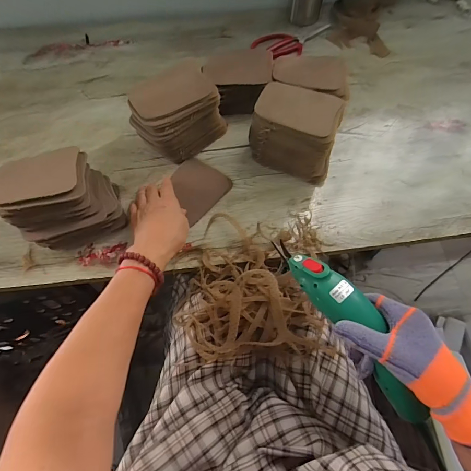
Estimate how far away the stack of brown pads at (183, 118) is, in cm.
52.4
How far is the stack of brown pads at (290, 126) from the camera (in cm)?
51.2
